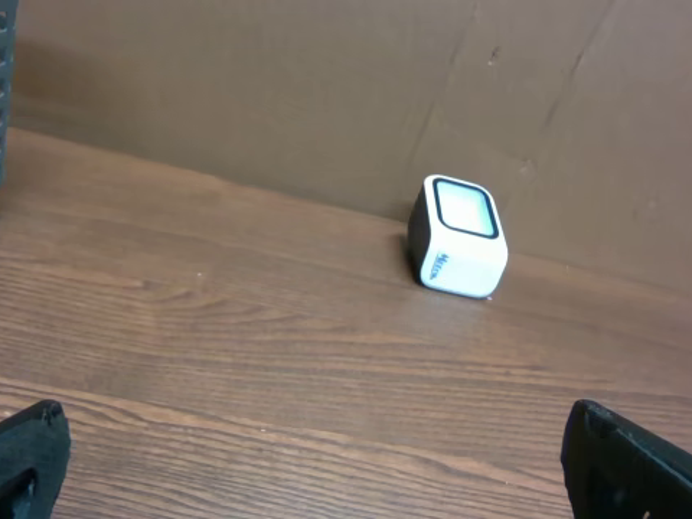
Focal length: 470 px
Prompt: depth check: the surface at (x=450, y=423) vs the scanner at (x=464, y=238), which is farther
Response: The scanner at (x=464, y=238)

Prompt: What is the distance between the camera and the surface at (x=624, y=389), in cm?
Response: Around 45.8 cm

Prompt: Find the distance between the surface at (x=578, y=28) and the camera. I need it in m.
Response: Around 0.546 m

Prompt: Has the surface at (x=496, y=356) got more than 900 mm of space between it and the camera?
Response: No

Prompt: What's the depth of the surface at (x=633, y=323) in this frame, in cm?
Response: Around 59.1 cm

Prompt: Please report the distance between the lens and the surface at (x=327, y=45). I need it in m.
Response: Around 0.539 m

